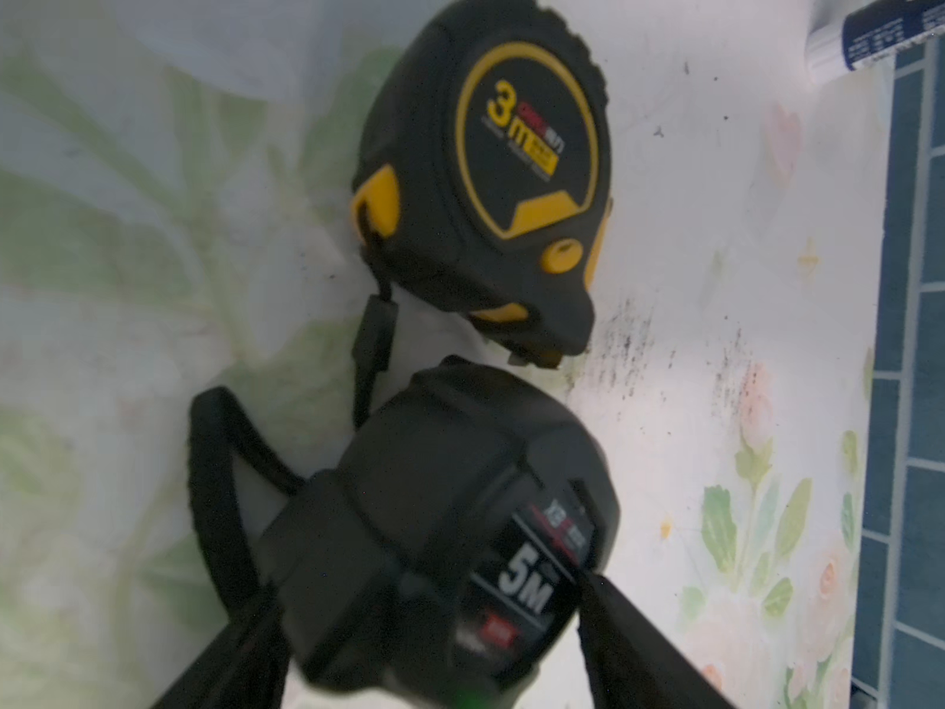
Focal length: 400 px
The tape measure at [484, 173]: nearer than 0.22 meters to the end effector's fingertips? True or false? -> True.
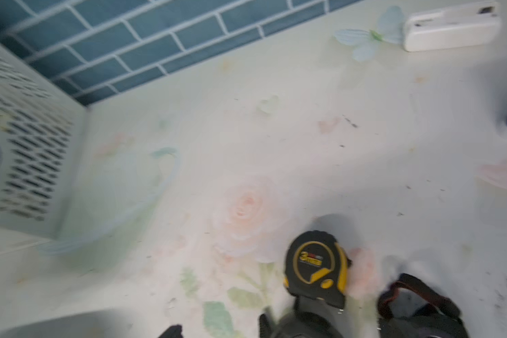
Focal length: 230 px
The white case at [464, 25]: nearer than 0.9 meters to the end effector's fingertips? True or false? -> True.
